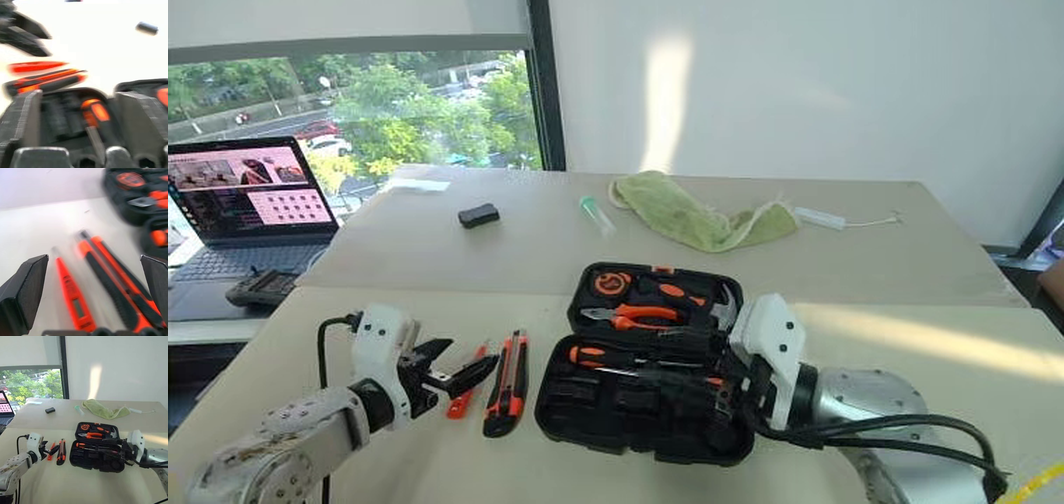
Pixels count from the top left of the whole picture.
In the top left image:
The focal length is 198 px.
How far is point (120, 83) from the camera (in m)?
0.30
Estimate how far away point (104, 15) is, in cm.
58.7
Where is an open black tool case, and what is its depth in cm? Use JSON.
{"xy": [58, 102], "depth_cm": 25.8}
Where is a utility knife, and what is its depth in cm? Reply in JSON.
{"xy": [45, 82], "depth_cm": 30.0}
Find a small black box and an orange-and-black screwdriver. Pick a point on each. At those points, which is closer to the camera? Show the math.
Small black box: at (146, 27), depth ≈ 50.7 cm
Orange-and-black screwdriver: at (96, 115), depth ≈ 23.8 cm
Comparison: 23.8 < 50.7
Closer: orange-and-black screwdriver
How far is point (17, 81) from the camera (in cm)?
29.1
